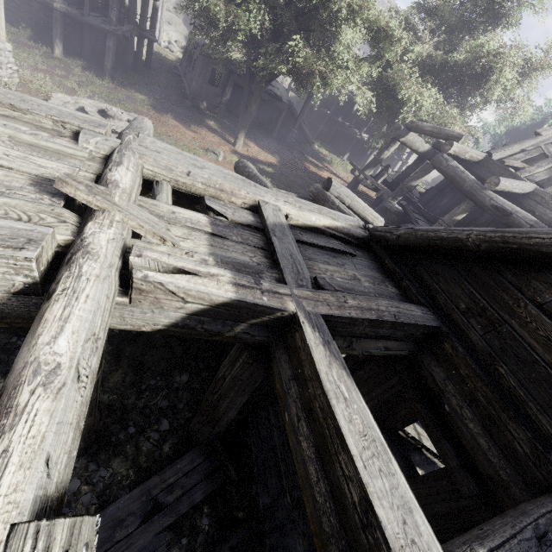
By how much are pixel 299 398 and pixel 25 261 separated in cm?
241

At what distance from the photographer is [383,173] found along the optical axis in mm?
11992

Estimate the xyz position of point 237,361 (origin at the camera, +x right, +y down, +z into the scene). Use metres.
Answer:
(-0.49, 1.09, 3.52)

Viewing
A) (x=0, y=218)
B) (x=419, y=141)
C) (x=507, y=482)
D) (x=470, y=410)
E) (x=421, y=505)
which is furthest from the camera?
(x=419, y=141)

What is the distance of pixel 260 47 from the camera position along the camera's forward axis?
12906mm

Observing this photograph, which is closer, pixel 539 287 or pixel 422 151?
pixel 539 287

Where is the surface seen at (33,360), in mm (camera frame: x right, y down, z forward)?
(-1293, 448, 1470)

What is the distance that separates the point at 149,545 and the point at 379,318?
4739mm

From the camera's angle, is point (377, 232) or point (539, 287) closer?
point (539, 287)

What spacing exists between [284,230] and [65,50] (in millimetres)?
21150

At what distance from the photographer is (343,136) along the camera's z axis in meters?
30.1

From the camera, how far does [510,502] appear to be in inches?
119

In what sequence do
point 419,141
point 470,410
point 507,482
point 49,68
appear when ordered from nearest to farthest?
point 507,482 < point 470,410 < point 419,141 < point 49,68

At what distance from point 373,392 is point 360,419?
10.8ft

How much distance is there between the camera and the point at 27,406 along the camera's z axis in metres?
1.30

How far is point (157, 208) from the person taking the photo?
10.7ft

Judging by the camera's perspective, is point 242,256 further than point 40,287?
Yes

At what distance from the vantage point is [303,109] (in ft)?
69.9

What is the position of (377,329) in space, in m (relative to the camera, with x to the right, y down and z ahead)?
(1.32, 0.70, 3.60)

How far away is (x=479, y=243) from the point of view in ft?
12.0

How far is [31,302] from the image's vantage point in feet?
7.00

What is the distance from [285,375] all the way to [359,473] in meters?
1.10

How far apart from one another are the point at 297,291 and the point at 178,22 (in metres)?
44.2
